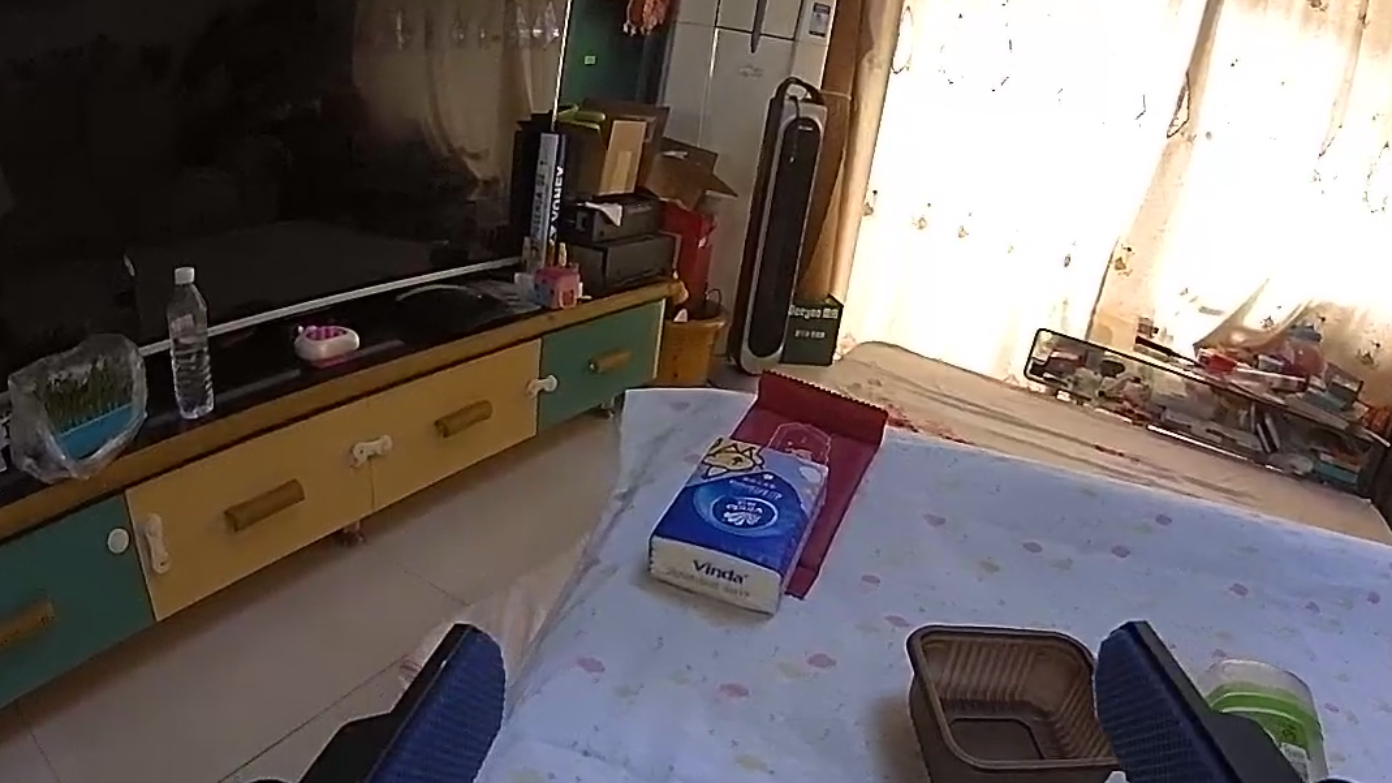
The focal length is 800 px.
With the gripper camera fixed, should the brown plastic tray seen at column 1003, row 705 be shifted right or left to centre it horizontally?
left
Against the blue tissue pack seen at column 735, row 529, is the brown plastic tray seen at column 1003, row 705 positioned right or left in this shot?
right
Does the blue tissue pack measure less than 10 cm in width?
yep
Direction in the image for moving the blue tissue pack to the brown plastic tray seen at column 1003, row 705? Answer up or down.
down
